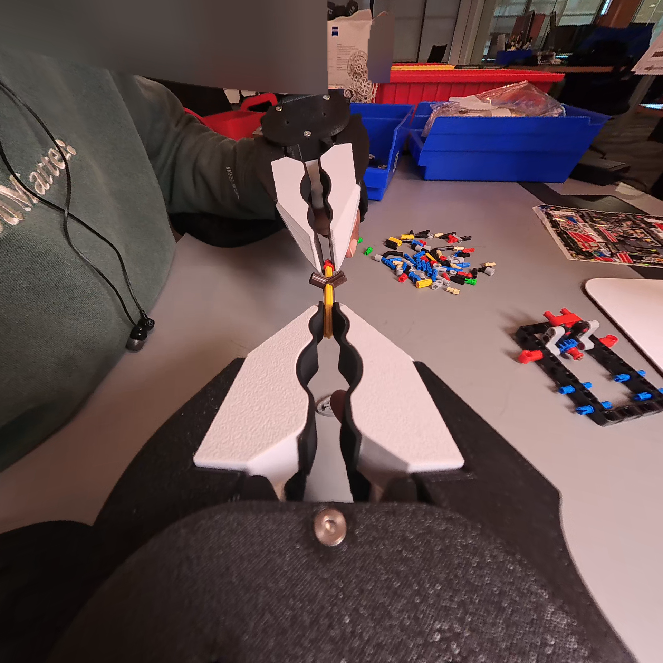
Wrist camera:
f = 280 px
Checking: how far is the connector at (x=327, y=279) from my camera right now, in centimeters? About 16.1 centimeters.
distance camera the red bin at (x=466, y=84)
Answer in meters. Approximately 0.638 meters.
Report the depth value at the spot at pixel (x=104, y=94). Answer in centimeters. I'd say 24.1 centimeters.
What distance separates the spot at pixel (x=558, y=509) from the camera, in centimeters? Close to 14.9 centimeters.
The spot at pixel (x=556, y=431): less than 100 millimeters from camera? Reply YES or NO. NO
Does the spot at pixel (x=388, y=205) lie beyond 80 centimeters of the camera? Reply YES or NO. NO
